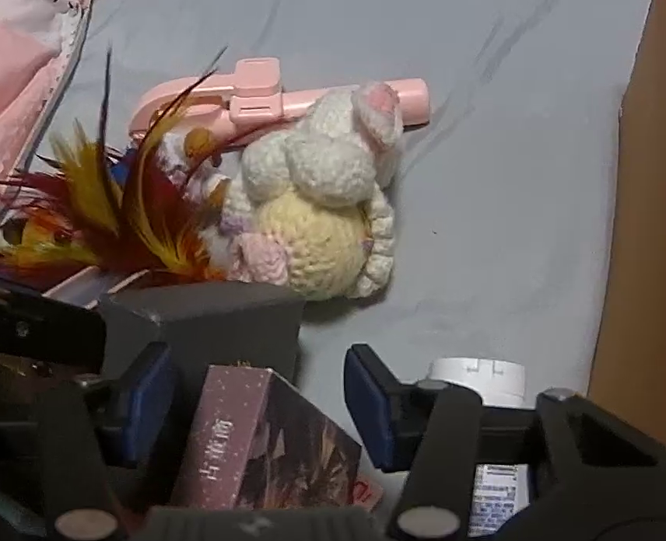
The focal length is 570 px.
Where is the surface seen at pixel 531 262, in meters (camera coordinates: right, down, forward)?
(0.094, -0.003, 0.264)

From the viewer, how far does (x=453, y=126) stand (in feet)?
1.028

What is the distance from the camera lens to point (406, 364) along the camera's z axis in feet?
0.798

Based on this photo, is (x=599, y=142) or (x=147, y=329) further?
(x=599, y=142)

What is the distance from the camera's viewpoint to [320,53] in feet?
1.168

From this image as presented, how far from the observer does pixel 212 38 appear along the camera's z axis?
0.376 metres

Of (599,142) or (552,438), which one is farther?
(599,142)

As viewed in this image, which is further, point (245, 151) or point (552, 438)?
point (245, 151)

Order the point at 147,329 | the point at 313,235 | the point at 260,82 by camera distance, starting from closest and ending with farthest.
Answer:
the point at 147,329 → the point at 313,235 → the point at 260,82

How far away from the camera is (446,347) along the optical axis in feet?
0.805

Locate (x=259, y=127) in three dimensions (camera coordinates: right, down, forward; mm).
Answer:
(-35, -69, 274)

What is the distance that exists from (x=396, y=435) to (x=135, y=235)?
0.509ft

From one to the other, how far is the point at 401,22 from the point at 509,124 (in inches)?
4.55

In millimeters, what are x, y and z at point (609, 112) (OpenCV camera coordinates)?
(169, -90, 312)

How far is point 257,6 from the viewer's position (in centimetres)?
39.2

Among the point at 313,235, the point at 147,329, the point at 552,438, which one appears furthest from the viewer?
the point at 313,235

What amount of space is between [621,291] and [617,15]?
25.4cm

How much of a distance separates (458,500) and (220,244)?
186mm

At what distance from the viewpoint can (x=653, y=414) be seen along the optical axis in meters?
0.148

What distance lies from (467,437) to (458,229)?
0.674 ft

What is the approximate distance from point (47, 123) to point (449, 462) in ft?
1.186

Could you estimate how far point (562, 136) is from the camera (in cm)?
30.4

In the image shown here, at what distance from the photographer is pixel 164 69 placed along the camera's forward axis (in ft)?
1.184
